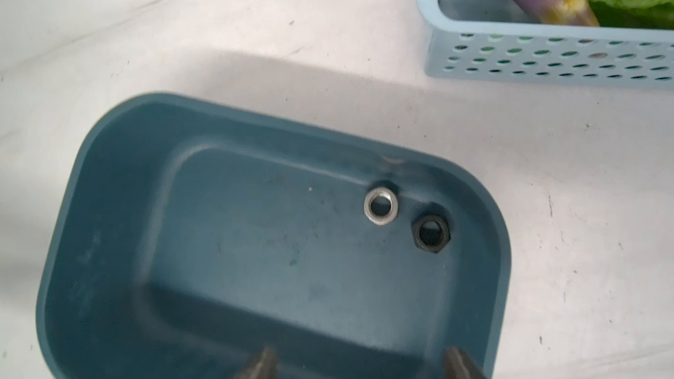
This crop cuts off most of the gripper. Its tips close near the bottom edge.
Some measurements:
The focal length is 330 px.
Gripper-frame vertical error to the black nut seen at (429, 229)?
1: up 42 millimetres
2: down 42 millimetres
2: down 42 millimetres
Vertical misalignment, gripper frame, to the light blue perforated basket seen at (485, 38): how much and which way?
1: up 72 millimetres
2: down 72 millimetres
1: up 72 millimetres
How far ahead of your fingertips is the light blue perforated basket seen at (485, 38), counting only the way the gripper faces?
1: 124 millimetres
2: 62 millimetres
1: 124 millimetres
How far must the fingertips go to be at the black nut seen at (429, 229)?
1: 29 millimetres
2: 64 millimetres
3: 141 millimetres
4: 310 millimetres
3: 141 millimetres
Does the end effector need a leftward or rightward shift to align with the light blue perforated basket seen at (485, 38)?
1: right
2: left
1: right
